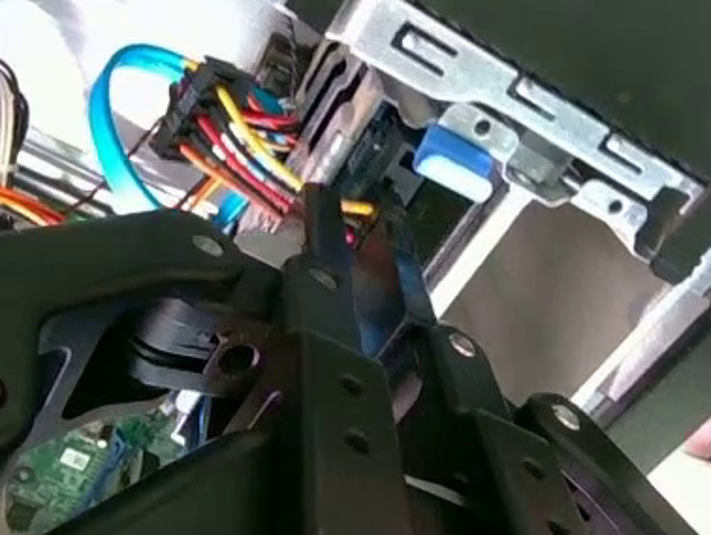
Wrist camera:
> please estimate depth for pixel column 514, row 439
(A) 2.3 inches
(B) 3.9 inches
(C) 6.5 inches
(B)
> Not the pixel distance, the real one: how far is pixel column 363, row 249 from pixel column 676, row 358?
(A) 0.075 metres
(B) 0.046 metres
(A)
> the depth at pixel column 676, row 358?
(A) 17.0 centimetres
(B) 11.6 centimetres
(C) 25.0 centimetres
(A)
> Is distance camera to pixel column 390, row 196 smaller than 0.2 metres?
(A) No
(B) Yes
(B)
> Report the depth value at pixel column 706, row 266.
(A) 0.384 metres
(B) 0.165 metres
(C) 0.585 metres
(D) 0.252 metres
(B)
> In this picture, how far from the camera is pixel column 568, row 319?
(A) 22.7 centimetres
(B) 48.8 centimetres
(A)
